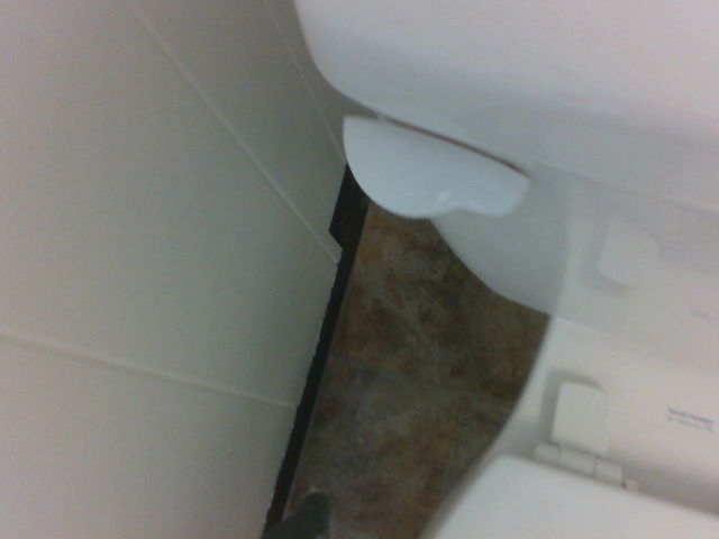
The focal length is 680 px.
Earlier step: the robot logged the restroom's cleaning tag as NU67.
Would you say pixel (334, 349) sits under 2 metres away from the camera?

Yes.

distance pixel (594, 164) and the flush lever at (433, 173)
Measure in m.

Measured point to point, pixel (594, 164) and the flush lever at (433, 173) are 0.057 metres apart.

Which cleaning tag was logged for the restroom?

NU67

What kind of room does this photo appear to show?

A bathroom or toilet stall

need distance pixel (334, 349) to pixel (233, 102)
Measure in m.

A string stretched from pixel (334, 349) to pixel (233, 102) would measure 0.474 metres.

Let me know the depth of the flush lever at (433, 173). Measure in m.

The flush lever at (433, 173) sits 0.253 metres from the camera.

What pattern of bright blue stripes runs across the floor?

There are no bright blue stripes; the floor has mottled brown and grey tiles.

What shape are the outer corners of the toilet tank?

The tank's visible corner is smoothly rounded.

